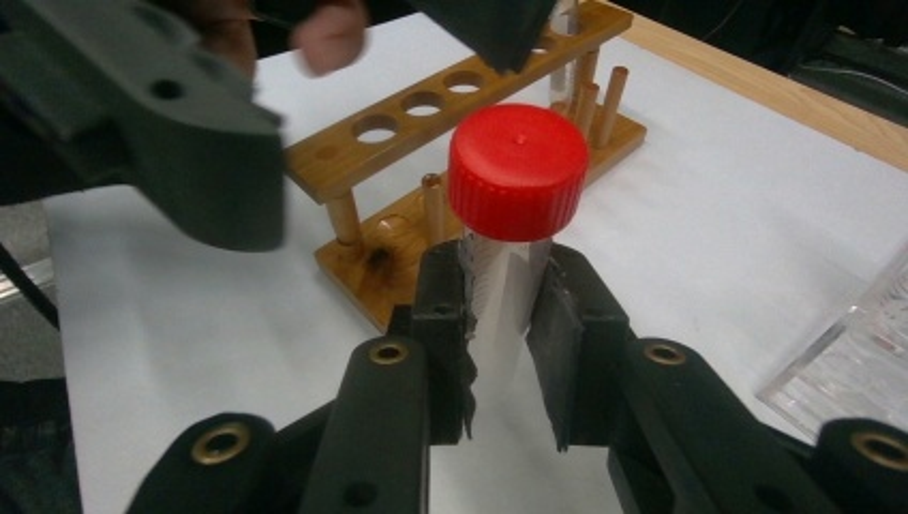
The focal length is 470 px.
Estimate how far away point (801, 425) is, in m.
0.205
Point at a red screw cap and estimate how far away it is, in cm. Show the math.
Pixel: (517, 178)
Opposite edges: (448, 172), (585, 172)
Apparent size = 585 − 448 = 137 px
Actual size ≈ 1.7 cm
Depth = focal length × actual size / apparent size = 470 × 1.7 / 137 = 5.8 cm
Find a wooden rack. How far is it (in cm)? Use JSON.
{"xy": [429, 129], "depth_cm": 22.1}
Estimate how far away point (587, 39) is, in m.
0.276
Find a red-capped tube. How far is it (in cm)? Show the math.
Pixel: (517, 215)
Opposite edges: (518, 103), (518, 243)
Apparent size = 243 − 103 = 140 px
Actual size ≈ 1.8 cm
Depth = focal length × actual size / apparent size = 470 × 1.8 / 140 = 6.0 cm
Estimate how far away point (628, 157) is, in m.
0.336
